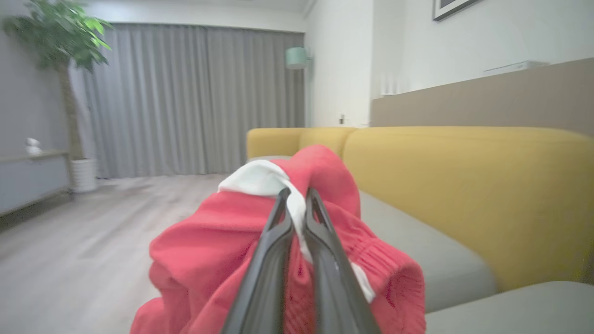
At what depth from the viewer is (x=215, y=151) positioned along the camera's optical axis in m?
3.311

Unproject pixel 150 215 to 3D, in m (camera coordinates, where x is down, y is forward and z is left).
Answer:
(0.300, 1.761, 1.156)

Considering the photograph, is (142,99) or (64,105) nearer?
(64,105)

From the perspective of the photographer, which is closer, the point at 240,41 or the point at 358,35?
the point at 358,35

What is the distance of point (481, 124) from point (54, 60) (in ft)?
11.658

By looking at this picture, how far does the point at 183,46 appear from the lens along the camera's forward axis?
2978 mm

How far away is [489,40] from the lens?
1106mm

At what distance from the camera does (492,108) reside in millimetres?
883

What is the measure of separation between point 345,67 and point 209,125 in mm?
2056

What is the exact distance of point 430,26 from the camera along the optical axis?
4.797ft

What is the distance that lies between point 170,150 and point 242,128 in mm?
1048

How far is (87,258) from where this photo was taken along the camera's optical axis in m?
1.175

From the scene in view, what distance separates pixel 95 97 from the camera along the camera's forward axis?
283.5cm

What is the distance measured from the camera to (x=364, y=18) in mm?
1737

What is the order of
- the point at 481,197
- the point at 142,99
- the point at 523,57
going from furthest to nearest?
the point at 142,99, the point at 523,57, the point at 481,197

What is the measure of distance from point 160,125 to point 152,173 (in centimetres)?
68.5

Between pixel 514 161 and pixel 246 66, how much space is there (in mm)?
3320

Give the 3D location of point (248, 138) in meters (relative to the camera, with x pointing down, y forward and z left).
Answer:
(-0.462, 2.662, 0.570)

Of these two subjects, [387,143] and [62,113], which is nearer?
[387,143]

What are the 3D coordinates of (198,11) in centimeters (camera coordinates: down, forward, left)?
(-217.3, 288.6, 128.4)

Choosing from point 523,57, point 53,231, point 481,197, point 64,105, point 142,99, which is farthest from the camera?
point 142,99

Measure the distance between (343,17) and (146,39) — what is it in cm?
252.2

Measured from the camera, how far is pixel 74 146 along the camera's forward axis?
2327mm
